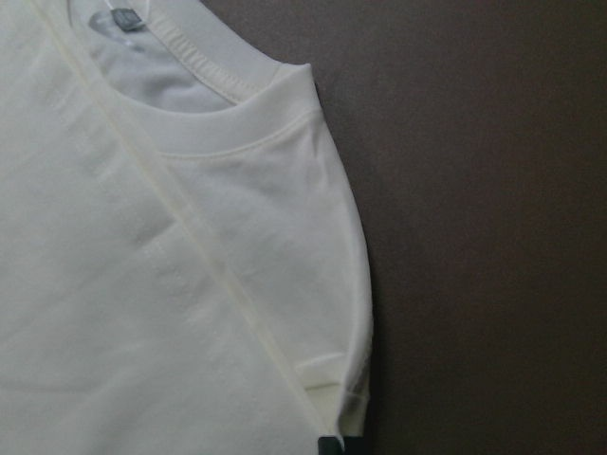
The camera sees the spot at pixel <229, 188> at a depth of 19.3 centimetres.
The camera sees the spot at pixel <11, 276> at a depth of 20.0 centimetres.
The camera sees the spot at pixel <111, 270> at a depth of 19.3 centimetres.
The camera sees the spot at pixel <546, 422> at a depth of 15.9 centimetres.
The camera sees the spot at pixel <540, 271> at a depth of 16.9 centimetres.
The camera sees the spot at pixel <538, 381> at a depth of 16.2 centimetres.
